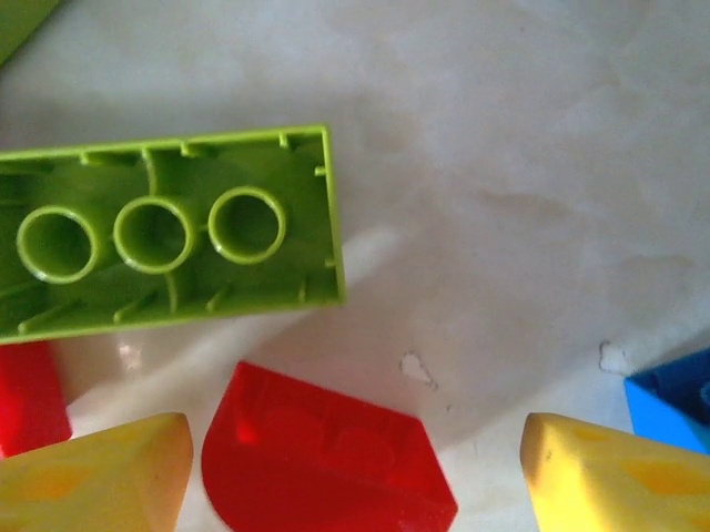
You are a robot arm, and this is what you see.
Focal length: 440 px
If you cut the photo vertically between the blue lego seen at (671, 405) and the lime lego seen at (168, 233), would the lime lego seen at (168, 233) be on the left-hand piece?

yes

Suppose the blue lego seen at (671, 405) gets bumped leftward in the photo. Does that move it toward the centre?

yes

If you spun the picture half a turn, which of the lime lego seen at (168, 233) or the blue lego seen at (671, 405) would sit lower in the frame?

the lime lego

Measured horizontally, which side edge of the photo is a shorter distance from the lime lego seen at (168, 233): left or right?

left

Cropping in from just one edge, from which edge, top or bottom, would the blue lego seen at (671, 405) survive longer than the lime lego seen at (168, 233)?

top

